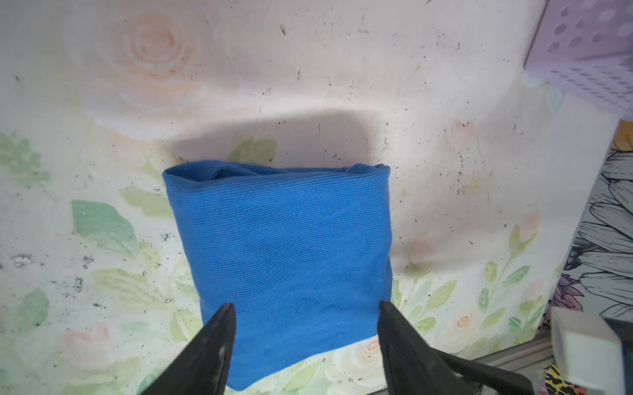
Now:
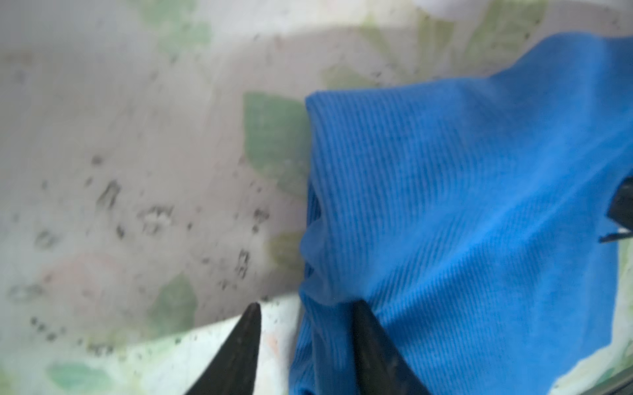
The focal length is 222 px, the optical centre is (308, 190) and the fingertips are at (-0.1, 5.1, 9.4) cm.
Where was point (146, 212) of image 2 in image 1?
[15, 256]
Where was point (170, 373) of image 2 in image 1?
[34, 342]
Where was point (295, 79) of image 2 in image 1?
[103, 193]
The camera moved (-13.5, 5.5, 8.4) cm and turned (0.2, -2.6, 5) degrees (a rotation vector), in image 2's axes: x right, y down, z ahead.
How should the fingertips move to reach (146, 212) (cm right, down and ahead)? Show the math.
Same point in image 1: (15, 256)
Lens distortion: small
With the camera's turn undone = (15, 256) rotated by (-0.2, 2.6, -5) degrees = (47, 277)
Disparity in x = 47 - 146 = -99 px
Pixels from centre = 47 - 308 = -261 px
Depth = (focal length * move right - pixels from centre * move ahead) / disparity = (222 * (-13.5) - (-261) * 8.4) / (-99) = (-2997 - (-2192.4)) / (-99) = -804.6 / (-99) = 8.1 cm
Right of the camera = (x - centre x) * depth / focal length = (146 - 308) * 8.1 / 222 = -5.9 cm
Down from the camera = (y - centre y) * depth / focal length = (212 - 190) * 8.1 / 222 = 0.8 cm
From the fingertips = (right, down, depth) - fingertips = (-5.9, 0.8, 8.1) - (-0.1, 5.1, 9.4) = (-5.8, -4.3, -1.3) cm
Between the fingers? no
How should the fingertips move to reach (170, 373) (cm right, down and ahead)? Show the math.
Same point in image 1: (34, 342)
Lens distortion: small
With the camera's turn undone = (34, 342) rotated by (-0.2, 2.6, -5) degrees = (71, 357)
Disparity in x = 71 - 170 = -99 px
Pixels from centre = 71 - 308 = -237 px
Depth = (focal length * move right - pixels from centre * move ahead) / disparity = (222 * (-13.5) - (-237) * 8.4) / (-99) = (-2997 - (-1990.8)) / (-99) = -1006.2 / (-99) = 10.2 cm
Right of the camera: about -6.3 cm
Down from the camera: about 7.9 cm
From the fingertips = (right, down, depth) - fingertips = (-6.3, 7.9, 10.2) - (-0.1, 5.1, 9.4) = (-6.2, 2.8, 0.8) cm
Between the fingers? no
